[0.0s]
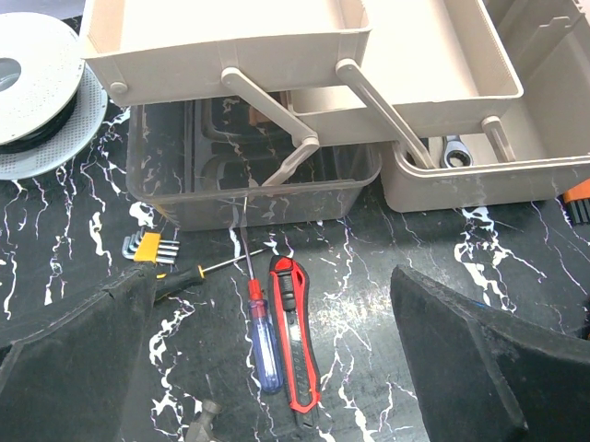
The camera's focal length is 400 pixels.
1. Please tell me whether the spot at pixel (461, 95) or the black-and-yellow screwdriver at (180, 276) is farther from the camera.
The black-and-yellow screwdriver at (180, 276)
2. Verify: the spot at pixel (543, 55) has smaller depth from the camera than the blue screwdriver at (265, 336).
No
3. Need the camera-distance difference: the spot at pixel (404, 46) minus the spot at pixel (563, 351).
~28.1 centimeters
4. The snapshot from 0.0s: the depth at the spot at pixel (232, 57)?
~23.1 centimeters
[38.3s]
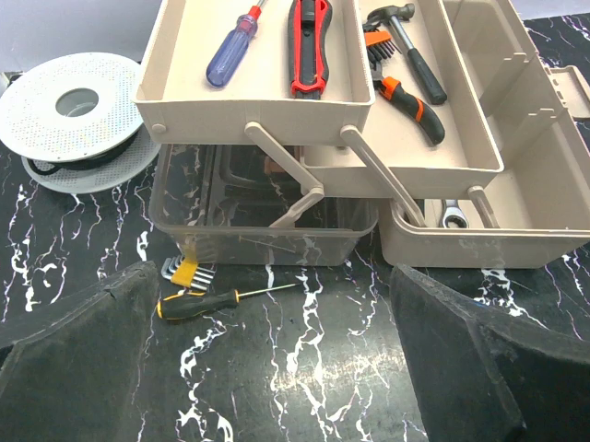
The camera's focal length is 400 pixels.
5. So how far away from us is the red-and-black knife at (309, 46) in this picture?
~34.9 centimeters
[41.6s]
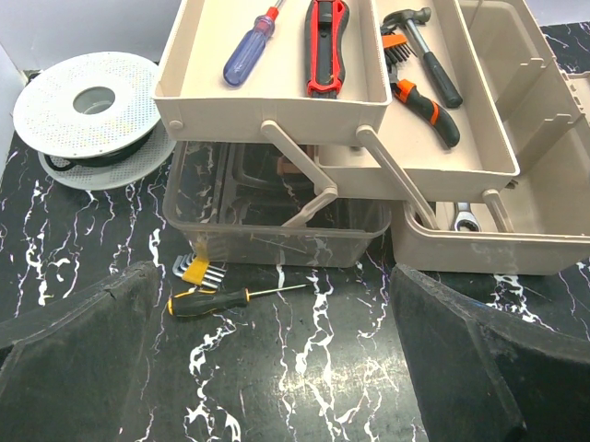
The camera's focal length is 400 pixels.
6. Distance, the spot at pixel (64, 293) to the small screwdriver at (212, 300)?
~17.1 centimeters
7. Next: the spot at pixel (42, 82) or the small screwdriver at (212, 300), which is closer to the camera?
The small screwdriver at (212, 300)
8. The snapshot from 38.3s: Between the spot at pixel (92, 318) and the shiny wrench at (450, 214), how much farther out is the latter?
~39.4 centimeters
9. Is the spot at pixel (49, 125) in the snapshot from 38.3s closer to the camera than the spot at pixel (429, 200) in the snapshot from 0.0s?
No
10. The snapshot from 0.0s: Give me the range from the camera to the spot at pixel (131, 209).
~43.5 centimeters
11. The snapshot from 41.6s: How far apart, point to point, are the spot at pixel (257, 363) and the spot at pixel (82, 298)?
~32.6 centimeters
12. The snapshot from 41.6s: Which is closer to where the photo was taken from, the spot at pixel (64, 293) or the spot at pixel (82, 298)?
The spot at pixel (82, 298)
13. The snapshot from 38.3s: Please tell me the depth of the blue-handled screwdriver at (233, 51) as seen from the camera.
~34.2 centimeters
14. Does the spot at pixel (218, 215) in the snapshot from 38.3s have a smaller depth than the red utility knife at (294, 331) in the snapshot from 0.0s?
No
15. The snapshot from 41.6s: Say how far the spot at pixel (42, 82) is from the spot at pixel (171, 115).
~35.1 centimeters
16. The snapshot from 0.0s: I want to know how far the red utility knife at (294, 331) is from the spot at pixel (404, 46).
~27.5 centimeters
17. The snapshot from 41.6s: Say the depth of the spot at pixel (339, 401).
~38.6 centimeters
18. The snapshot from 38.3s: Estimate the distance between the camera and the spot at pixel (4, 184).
~50.3 centimeters
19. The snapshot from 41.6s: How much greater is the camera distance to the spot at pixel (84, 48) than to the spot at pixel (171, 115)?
~33.9 centimeters
